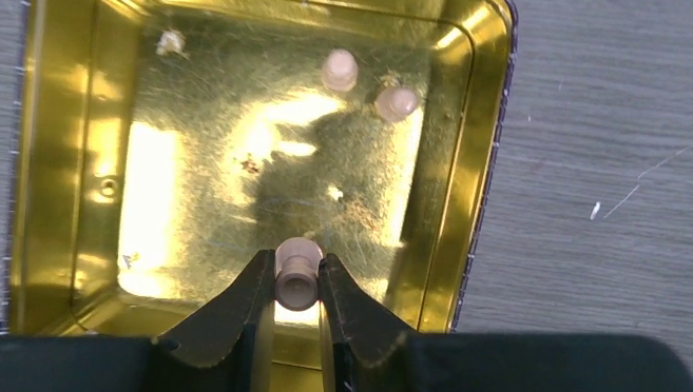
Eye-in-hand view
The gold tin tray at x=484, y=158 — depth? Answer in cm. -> About 17.2 centimeters.
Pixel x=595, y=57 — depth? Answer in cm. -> About 21.5 centimeters.
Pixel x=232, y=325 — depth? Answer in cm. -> About 8.3 centimeters.
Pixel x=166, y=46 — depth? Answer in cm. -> About 20.0 centimeters.
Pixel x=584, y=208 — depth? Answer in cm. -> About 22.4 centimeters.
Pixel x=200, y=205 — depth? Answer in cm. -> About 21.0 centimeters.
